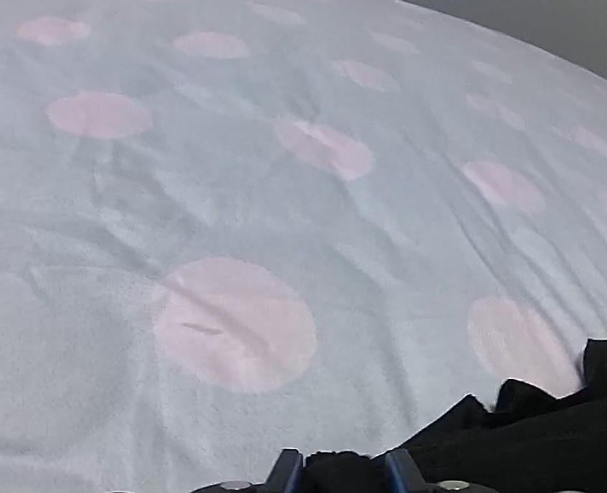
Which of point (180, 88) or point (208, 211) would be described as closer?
point (208, 211)

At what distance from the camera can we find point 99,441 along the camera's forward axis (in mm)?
169

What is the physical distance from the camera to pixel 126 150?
1.012ft

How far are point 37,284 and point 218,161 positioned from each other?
0.468 feet

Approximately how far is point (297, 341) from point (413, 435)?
0.207ft

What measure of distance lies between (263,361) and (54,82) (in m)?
0.283

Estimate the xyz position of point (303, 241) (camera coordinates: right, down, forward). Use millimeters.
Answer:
(0, -3, 284)

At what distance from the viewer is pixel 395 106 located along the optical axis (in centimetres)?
47.7

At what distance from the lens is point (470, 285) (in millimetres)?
294

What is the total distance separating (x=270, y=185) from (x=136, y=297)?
0.121m

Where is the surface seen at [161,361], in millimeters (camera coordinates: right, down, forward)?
(-56, 44, 202)

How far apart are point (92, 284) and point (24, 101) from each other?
0.191m

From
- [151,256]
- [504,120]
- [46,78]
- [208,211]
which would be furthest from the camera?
[504,120]

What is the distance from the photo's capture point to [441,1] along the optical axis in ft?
5.685

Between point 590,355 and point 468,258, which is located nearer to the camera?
point 590,355

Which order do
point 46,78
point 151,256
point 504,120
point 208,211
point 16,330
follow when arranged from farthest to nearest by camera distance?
point 504,120 > point 46,78 > point 208,211 > point 151,256 > point 16,330

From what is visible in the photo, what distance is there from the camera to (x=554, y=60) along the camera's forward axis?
101.7 centimetres

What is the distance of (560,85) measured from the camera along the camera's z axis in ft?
2.668

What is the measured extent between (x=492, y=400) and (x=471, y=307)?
6.2 cm

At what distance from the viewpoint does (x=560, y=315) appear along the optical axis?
299 millimetres

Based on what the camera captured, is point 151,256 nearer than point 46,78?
Yes

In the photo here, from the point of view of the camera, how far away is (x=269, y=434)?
19.0cm

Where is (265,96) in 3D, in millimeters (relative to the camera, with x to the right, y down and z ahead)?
(-31, -119, 415)
